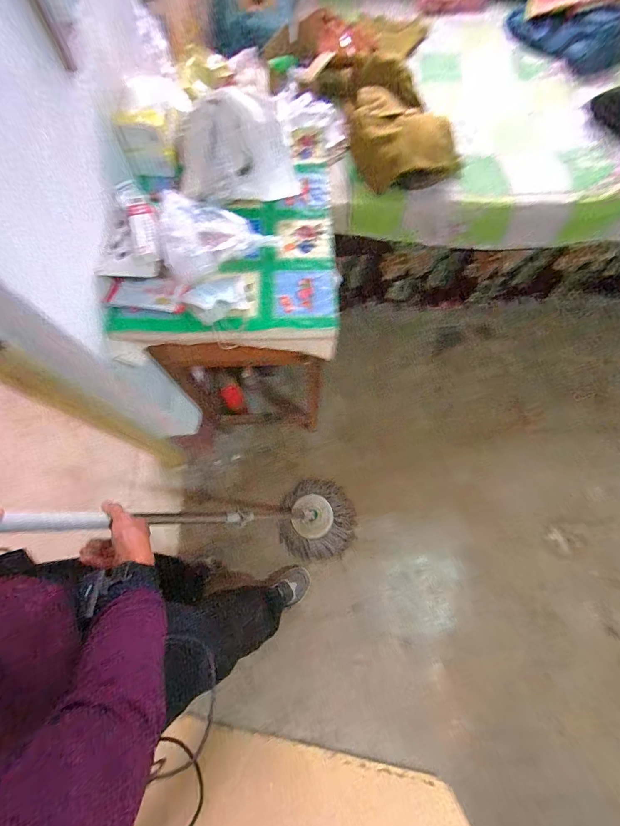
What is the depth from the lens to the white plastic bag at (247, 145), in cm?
79.4
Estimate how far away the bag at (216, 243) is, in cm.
68.1
